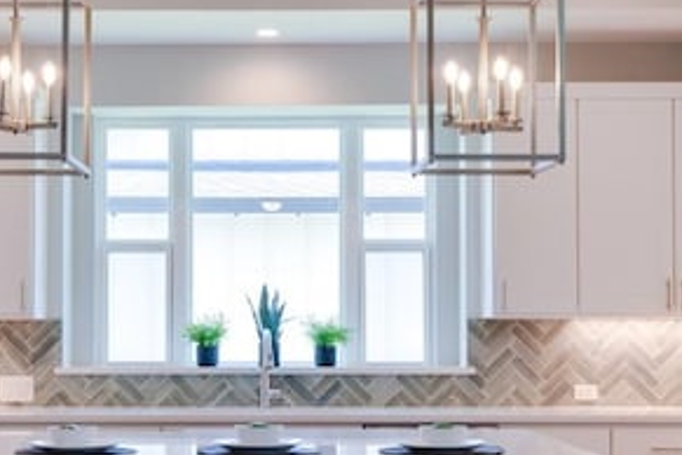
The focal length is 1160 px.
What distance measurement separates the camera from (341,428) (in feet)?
18.0

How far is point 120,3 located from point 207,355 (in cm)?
180

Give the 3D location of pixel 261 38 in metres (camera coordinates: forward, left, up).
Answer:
(5.86, 0.40, 0.94)

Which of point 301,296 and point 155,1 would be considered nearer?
point 155,1

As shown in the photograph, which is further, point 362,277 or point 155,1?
point 362,277

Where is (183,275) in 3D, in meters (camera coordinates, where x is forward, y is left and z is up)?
(6.19, 0.84, -0.26)

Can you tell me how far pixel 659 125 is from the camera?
19.2 feet

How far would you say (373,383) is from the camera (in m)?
6.00

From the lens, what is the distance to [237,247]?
20.5 ft

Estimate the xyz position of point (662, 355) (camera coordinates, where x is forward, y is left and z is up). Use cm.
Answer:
(609, -164, -66)

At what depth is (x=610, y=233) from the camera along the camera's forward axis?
5.79 m

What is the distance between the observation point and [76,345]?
608 cm

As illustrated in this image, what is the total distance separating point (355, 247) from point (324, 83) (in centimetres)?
90

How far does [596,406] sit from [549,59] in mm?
1778

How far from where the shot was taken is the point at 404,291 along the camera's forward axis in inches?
247

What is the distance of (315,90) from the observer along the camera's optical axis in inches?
236

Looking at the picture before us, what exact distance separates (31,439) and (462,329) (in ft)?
9.60

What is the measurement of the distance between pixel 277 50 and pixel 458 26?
35.7 inches

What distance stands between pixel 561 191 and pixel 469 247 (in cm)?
57

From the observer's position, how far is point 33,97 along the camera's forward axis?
3221mm
